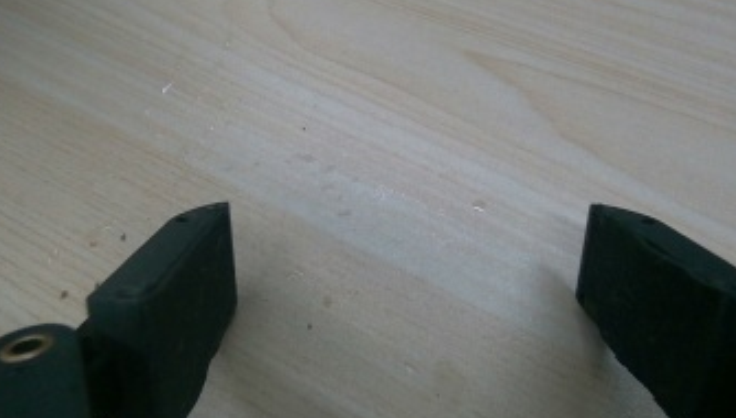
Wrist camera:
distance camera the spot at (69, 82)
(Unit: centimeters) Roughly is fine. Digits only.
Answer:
14
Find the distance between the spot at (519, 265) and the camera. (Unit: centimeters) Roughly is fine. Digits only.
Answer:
11
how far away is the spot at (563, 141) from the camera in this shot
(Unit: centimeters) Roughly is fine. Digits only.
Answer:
13
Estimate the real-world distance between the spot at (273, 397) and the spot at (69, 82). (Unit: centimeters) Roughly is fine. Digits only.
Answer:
11
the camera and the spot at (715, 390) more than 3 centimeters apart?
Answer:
yes
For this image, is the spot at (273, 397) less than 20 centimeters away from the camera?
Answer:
yes
